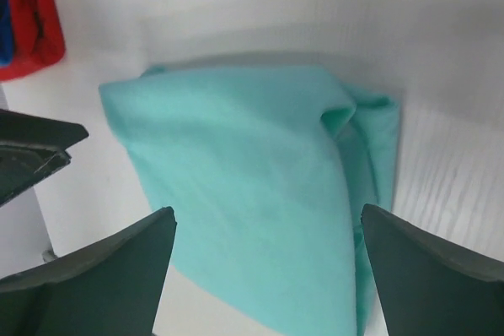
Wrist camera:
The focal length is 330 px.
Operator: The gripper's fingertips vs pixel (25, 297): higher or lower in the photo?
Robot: higher
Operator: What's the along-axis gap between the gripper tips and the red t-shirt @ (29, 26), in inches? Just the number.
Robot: 11.4
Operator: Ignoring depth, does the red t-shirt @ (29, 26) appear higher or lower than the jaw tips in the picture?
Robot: higher
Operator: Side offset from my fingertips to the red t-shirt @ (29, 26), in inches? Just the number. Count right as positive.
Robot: -11.0
